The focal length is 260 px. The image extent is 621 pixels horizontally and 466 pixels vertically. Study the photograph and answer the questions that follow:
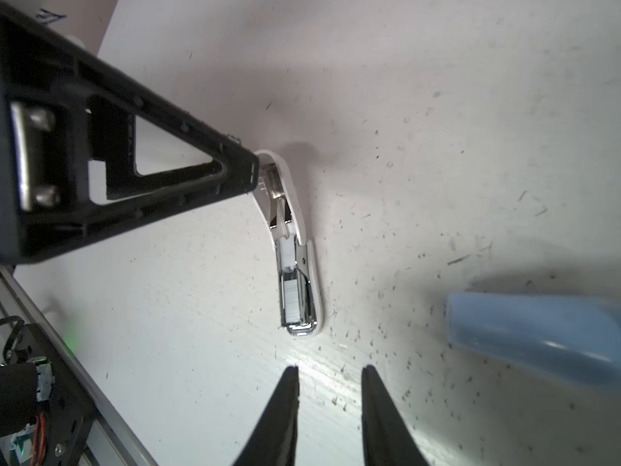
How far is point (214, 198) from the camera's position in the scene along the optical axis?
115 mm

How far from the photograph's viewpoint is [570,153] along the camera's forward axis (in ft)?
0.376

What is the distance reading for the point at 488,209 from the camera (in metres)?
0.128

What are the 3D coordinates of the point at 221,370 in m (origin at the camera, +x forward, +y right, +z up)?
(0.200, -0.065, -0.095)

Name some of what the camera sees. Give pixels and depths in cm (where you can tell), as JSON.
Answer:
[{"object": "blue stapler", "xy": [550, 342]}, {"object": "staples", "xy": [292, 301], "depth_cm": 16.2}]

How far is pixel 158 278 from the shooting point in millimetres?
260

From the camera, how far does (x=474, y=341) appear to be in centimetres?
10.9

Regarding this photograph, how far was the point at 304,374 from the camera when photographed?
165 mm

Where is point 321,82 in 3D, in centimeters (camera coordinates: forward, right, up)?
(20.1, 0.9, 10.9)

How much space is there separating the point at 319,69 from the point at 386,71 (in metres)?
0.057

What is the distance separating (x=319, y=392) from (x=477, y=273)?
110mm

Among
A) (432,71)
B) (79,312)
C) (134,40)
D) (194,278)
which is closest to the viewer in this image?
(432,71)

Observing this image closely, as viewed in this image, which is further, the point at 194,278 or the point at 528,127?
the point at 194,278

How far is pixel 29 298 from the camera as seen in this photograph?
40.8cm

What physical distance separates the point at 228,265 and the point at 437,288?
15.6 centimetres

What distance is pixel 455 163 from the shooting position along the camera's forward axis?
0.140 metres

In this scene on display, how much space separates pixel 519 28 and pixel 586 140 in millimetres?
72

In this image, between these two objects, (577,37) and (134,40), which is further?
(134,40)
